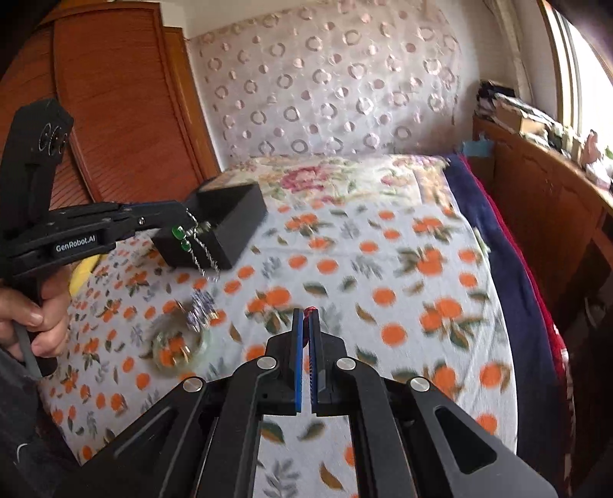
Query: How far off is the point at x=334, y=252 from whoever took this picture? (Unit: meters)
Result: about 0.269 m
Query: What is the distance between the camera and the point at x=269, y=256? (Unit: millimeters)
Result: about 287 mm
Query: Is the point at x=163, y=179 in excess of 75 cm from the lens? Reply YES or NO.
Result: YES
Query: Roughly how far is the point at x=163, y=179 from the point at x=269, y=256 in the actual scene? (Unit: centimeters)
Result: about 113.9 cm
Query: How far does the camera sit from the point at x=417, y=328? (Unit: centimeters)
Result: about 17.8 cm
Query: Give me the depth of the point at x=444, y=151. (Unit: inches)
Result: about 65.0 in
